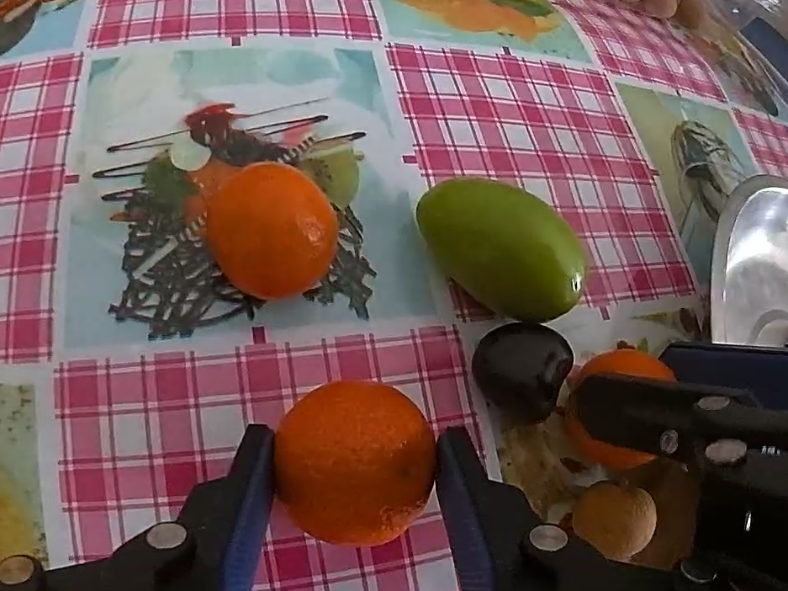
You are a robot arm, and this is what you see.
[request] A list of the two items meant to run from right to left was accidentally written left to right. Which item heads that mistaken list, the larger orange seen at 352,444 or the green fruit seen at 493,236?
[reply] the larger orange
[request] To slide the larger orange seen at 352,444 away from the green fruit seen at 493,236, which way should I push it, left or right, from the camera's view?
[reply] left
